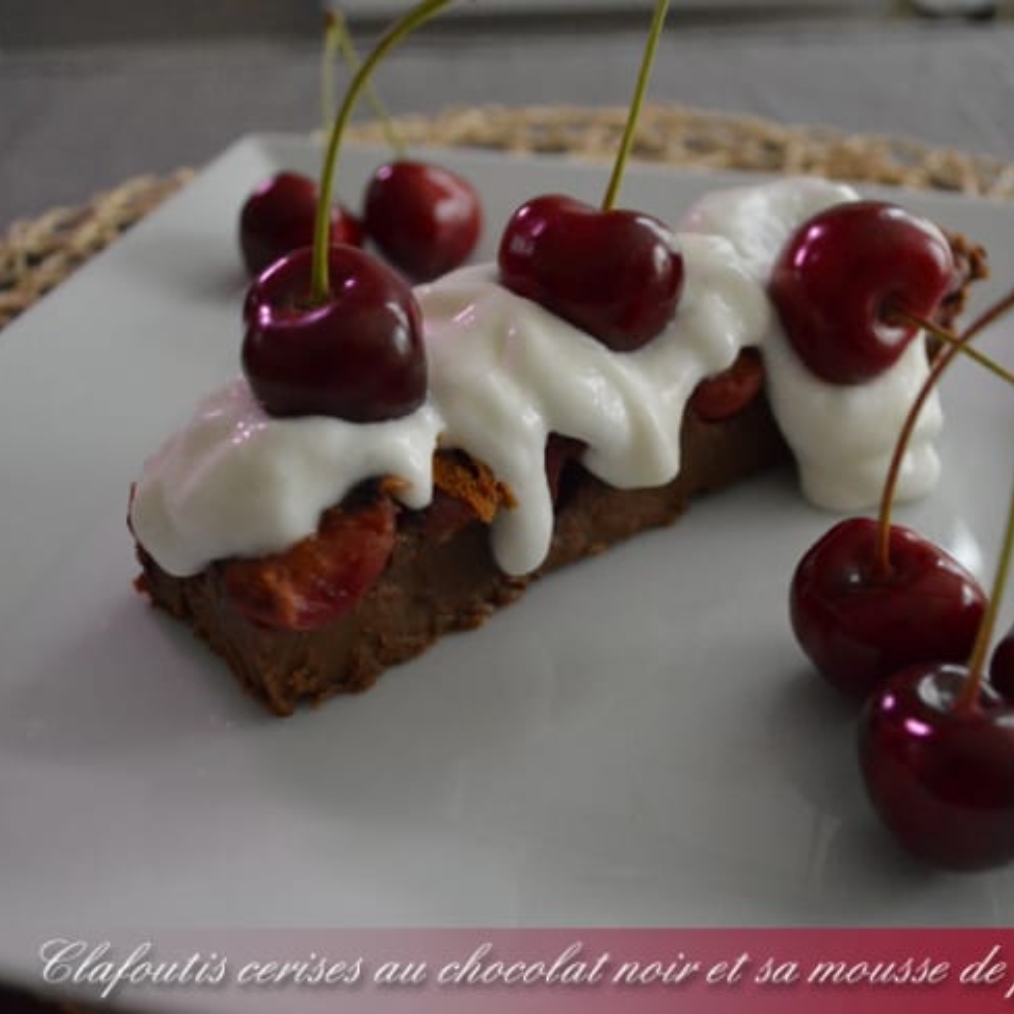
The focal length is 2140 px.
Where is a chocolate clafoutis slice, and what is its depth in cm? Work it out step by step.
Pixel: (510, 460)
Edge pixels: (142, 591), (983, 273)
Span in pixels = √((983 − 142)² + (591 − 273)²) = 899 px
True span ≈ 11.4 cm
Distance = focal length × true span ÷ span in pixels = 2140 × 11.4 ÷ 899 = 27.1 cm
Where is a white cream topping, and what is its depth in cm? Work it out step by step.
Pixel: (541, 397)
Edge pixels: (136, 497), (915, 341)
Span in pixels = √((915 − 136)² + (497 − 341)²) = 794 px
True span ≈ 10.1 cm
Distance = focal length × true span ÷ span in pixels = 2140 × 10.1 ÷ 794 = 27.2 cm
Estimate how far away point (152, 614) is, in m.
0.280
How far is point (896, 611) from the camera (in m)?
0.251
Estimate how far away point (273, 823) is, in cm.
24.8
